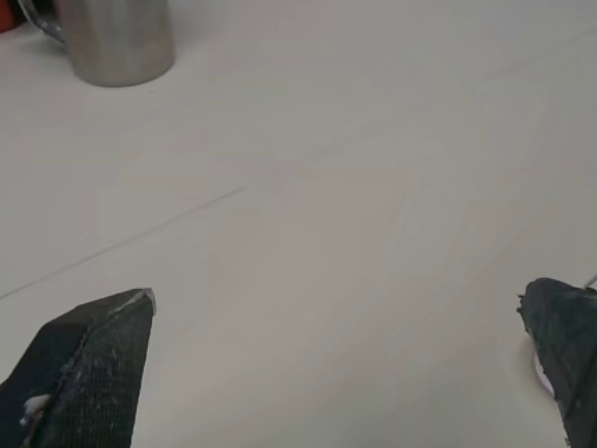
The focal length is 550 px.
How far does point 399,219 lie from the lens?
28.2 centimetres

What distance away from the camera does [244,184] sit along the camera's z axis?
1.003ft

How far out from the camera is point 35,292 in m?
0.253

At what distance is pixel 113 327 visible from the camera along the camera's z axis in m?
0.081

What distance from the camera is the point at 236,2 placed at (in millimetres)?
477

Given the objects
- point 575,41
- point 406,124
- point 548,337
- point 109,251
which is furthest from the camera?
point 575,41

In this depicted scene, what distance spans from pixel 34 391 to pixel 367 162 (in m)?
0.268

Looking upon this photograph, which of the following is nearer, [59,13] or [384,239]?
[384,239]

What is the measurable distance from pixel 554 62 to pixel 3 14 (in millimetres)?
415

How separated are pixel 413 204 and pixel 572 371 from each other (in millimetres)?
209

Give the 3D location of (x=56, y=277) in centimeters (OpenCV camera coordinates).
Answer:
(-11.5, 2.5, 26.0)

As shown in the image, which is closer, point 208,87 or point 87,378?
point 87,378

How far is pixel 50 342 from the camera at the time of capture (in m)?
0.072

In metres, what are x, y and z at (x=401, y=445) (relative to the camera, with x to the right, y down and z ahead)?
(0.037, 0.080, 0.195)

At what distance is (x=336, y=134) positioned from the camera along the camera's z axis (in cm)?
33.8

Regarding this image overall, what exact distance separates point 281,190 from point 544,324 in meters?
0.216

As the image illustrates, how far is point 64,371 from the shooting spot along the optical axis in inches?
2.59

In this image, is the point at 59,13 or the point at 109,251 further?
the point at 59,13

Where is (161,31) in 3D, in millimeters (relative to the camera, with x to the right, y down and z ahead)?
(-93, -130, 382)

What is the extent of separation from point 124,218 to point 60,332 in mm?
222

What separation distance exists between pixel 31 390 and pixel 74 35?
0.354 m

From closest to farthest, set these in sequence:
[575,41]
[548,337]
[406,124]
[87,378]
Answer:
1. [87,378]
2. [548,337]
3. [406,124]
4. [575,41]

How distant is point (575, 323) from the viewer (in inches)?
3.33
